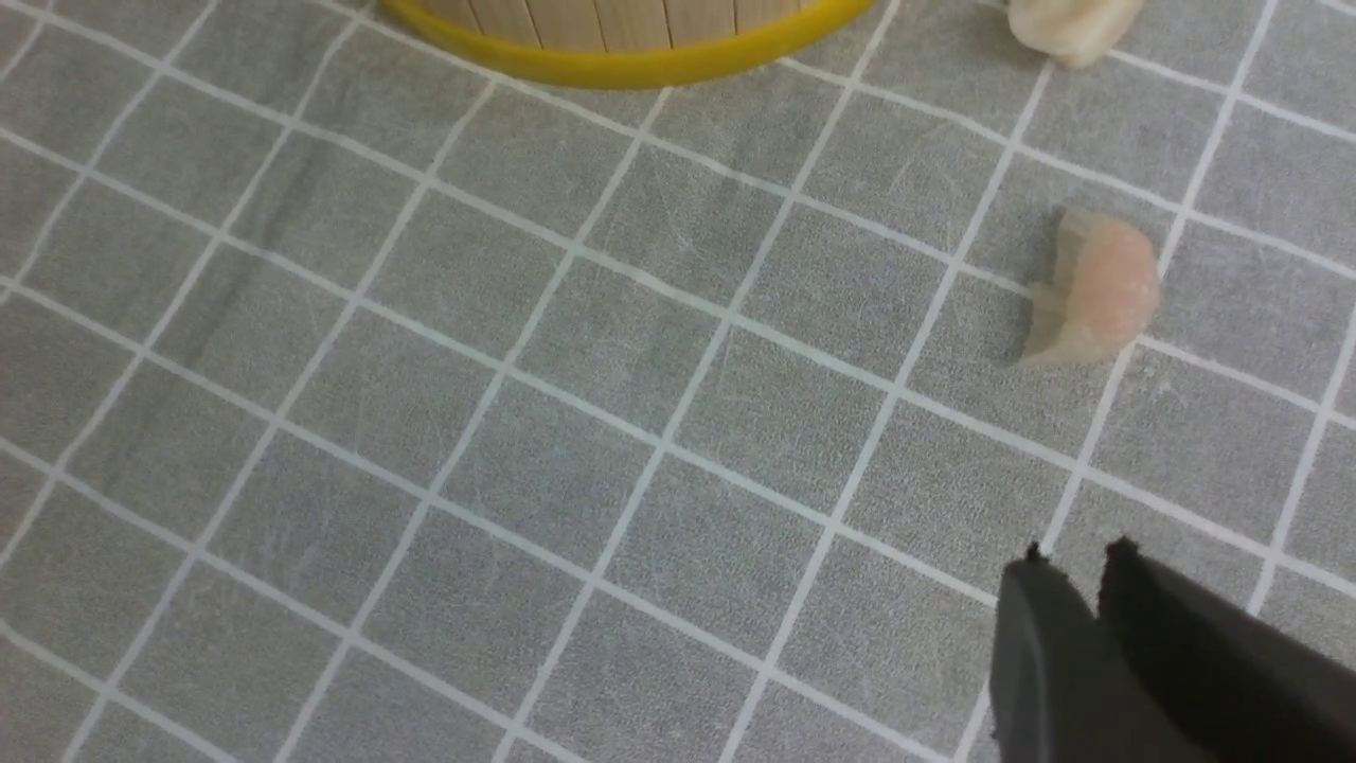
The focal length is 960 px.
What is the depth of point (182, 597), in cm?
25.2
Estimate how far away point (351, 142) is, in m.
0.289
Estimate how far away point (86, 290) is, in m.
0.281
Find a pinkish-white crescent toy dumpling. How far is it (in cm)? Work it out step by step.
Location: (1094, 308)
Endpoints: (1084, 362), (1107, 215)
Size in the image = √((1107 - 1084)² + (362 - 215)²) = 149 px
Real size ≈ 3.9 cm
Distance = focal length · real size / size in the image = 960 · 3.9 / 149 = 25.1 cm
